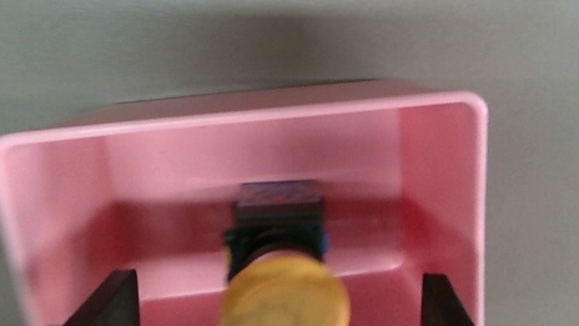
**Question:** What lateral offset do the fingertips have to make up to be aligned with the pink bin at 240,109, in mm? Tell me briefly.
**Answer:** My estimate is 14 millimetres left.

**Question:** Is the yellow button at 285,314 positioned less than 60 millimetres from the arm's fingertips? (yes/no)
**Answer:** yes

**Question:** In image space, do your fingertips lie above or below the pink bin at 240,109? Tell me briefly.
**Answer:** In the frame, the fingertips are below the pink bin at 240,109.

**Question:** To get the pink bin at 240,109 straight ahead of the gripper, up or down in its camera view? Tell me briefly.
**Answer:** Should be up.

